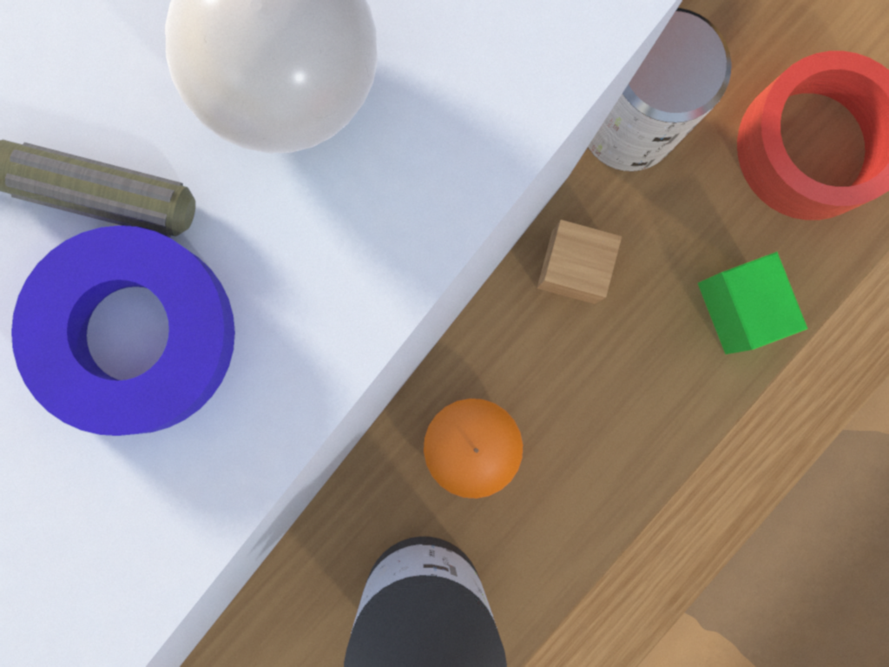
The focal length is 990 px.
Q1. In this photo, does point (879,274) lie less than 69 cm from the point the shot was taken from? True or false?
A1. False.

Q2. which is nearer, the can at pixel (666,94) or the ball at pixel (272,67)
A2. ball

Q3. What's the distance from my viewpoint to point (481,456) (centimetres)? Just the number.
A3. 59.3

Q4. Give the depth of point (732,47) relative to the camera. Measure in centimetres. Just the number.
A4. 67.5

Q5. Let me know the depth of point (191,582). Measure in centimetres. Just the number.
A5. 32.5

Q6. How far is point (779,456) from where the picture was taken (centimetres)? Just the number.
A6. 152.8

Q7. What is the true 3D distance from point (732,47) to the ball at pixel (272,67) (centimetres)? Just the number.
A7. 48.3

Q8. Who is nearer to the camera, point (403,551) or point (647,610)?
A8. point (403,551)

